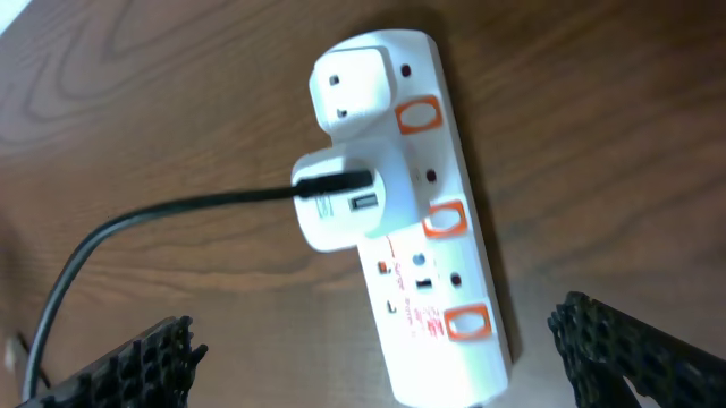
1. is the spot at (61, 261) behind the white adapter at (339, 204) depth-wise
Yes or no?
Yes
2. How much distance separates the camera from the socket at (437, 245)? (Unit: millimetres)
Looks like 191 millimetres.
3. How far apart, point to point, are the socket at (437, 245) and the white adapter at (339, 204)? (Unit: millimetres)
Just about 56 millimetres.
4. From the viewpoint of this shot, is the spot at (245, 115) under 500 millimetres away? Yes or no?
Yes
5. What's the z-distance of the spot at (32, 268) from the camera? (Unit: millimetres)
It's about 499 millimetres away.
6. Find the distance between the spot at (424, 360) and the camera. (Unit: millimetres)
It's about 201 millimetres away.
7. Say how far the spot at (424, 360) is from the spot at (263, 116). (Unit: millimetres)
Looks like 194 millimetres.
